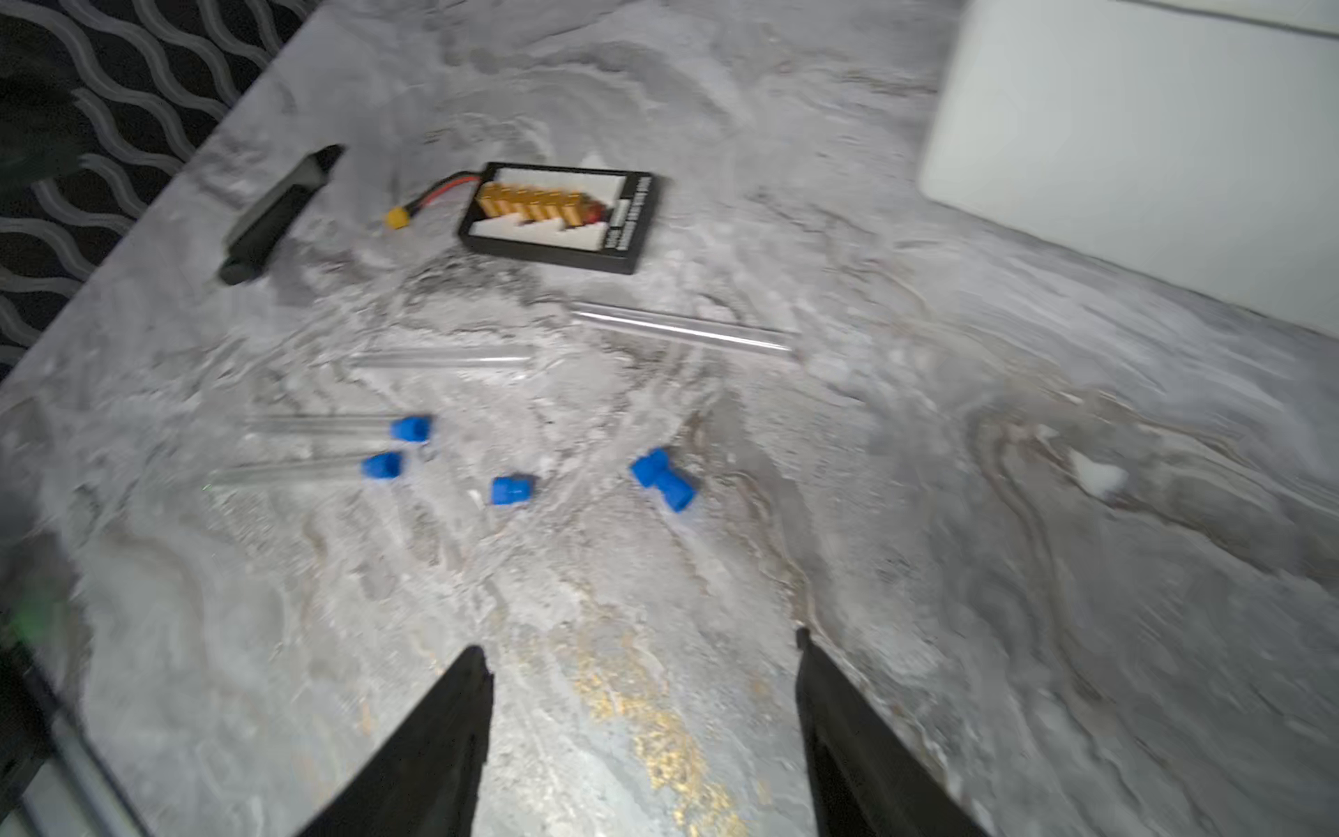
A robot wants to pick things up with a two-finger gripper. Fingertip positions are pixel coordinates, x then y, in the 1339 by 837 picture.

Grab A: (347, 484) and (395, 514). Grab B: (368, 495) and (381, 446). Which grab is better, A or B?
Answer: B

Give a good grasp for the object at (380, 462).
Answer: [[346, 462], [428, 476]]

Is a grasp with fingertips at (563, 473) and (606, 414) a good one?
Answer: No

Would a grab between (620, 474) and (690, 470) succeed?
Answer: No

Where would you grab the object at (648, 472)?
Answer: [[630, 531], [694, 427]]

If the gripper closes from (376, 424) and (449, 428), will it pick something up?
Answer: Yes

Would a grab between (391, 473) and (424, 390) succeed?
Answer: No

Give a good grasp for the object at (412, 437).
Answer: [[391, 414], [434, 449]]

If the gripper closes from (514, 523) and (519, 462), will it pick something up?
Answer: Yes

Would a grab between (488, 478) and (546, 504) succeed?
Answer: Yes

